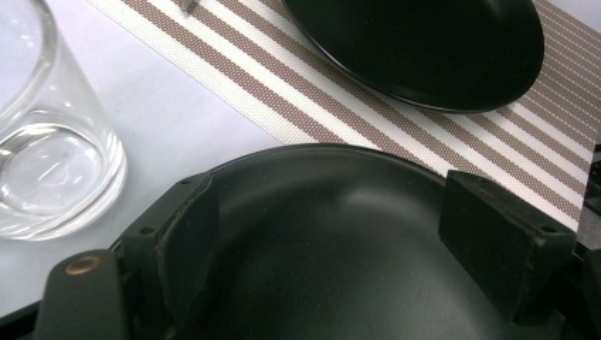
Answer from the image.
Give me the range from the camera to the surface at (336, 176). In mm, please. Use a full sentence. The z-distance from the camera to the surface at (336, 176) is 146 millimetres.
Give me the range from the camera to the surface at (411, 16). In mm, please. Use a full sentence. The z-distance from the camera to the surface at (411, 16) is 239 millimetres.
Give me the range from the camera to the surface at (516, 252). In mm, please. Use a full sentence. The z-distance from the camera to the surface at (516, 252) is 68 millimetres.
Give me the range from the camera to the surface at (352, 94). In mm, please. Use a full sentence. The z-distance from the camera to the surface at (352, 94) is 206 millimetres.
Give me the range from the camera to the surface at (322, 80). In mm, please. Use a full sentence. The z-distance from the camera to the surface at (322, 80) is 205 millimetres.
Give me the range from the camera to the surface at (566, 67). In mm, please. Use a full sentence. The z-distance from the camera to the surface at (566, 67) is 271 millimetres.
